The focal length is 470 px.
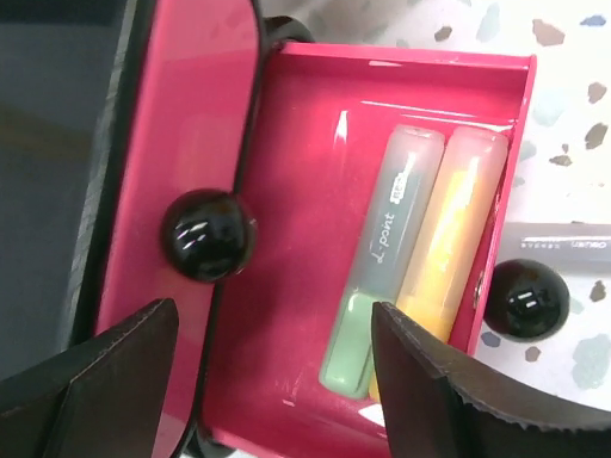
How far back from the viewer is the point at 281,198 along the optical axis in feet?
0.721

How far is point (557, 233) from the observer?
0.234m

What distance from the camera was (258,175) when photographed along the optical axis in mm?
223

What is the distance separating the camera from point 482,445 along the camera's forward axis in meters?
0.063

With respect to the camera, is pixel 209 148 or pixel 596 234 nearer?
pixel 209 148

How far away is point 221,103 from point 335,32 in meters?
0.178

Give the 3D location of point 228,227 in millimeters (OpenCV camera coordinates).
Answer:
(-23, -1, 137)

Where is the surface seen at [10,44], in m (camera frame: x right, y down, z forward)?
(-0.099, -0.062, 0.154)

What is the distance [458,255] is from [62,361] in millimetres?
141

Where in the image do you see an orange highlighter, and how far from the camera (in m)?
[446,254], 0.182 m

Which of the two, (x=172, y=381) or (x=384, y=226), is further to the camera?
(x=384, y=226)

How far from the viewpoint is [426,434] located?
0.289 ft

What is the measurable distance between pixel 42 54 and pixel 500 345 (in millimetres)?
241

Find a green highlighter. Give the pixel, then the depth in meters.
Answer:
(381,266), 0.192 meters

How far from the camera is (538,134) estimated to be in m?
0.247

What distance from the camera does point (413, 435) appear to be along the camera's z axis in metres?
0.097

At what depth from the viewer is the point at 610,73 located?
9.25 inches

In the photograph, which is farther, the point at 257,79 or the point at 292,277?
the point at 292,277

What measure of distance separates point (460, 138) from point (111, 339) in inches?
5.81

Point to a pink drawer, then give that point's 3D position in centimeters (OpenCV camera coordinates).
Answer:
[303,302], at (-0.1, 3.4, 21.3)
